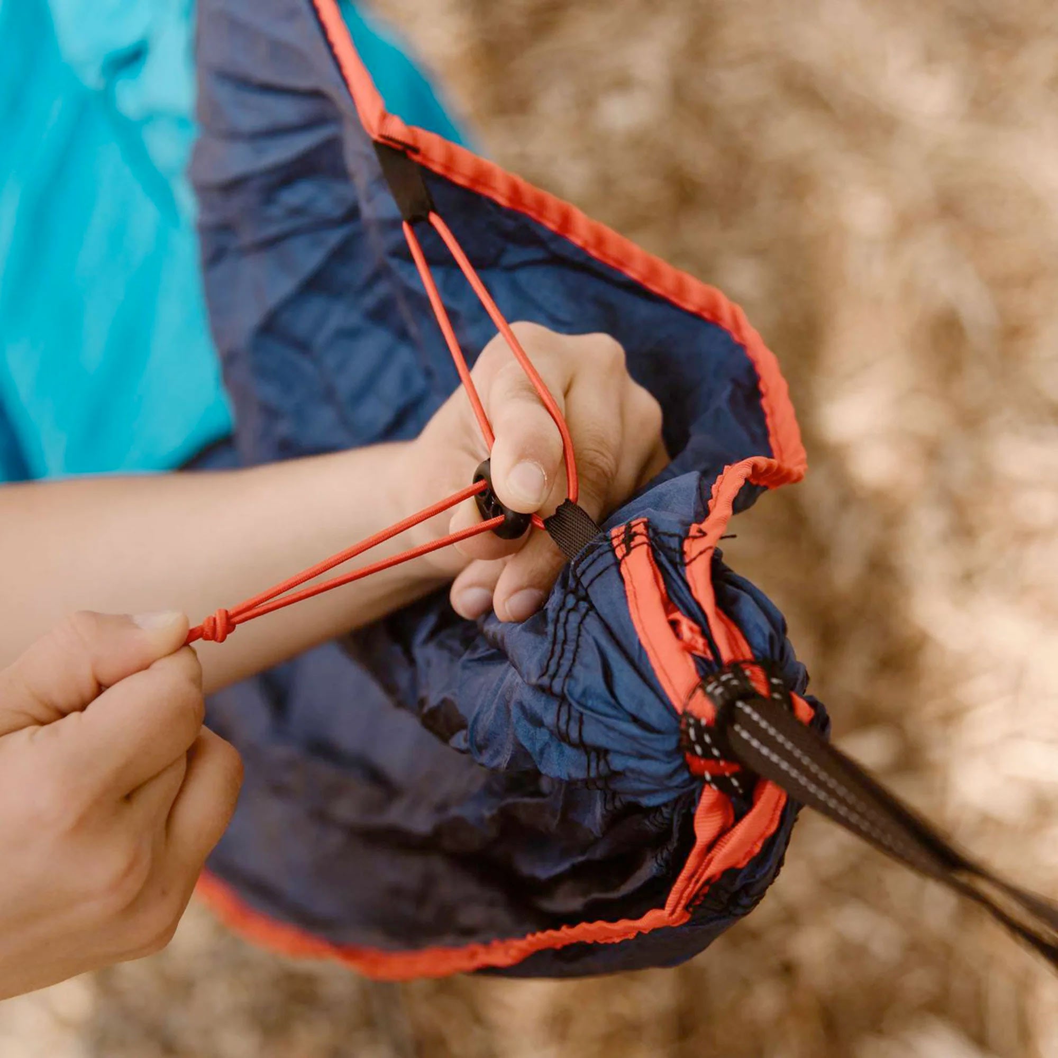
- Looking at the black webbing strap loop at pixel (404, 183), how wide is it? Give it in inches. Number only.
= 0.6
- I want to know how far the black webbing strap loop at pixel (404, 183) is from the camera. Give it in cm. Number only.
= 57.7
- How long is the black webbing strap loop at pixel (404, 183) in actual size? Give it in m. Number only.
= 0.038
